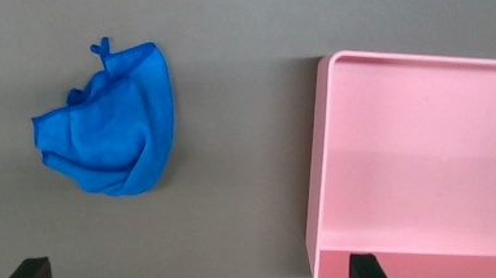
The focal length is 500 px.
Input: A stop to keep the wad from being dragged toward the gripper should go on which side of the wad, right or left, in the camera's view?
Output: right
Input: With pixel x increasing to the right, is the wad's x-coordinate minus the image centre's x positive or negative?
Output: negative
